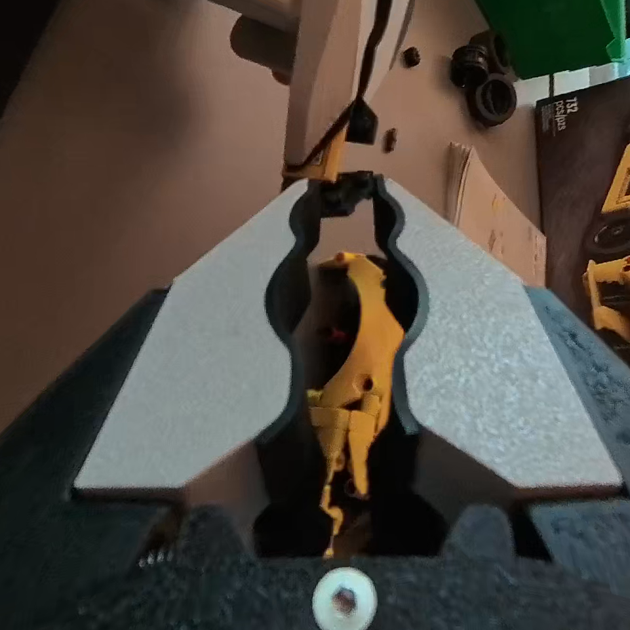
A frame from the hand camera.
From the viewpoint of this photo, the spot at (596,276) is 0.496m away.
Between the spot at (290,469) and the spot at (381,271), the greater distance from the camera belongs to the spot at (381,271).
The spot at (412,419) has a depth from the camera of 0.073m.
